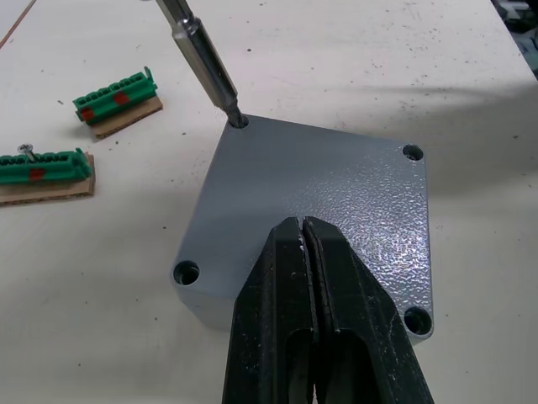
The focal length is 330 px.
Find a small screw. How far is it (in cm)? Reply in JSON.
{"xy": [25, 149], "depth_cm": 15.9}
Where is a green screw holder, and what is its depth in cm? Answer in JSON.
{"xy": [114, 98], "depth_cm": 19.2}
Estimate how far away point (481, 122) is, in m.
0.214
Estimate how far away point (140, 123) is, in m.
0.203
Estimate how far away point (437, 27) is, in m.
0.267
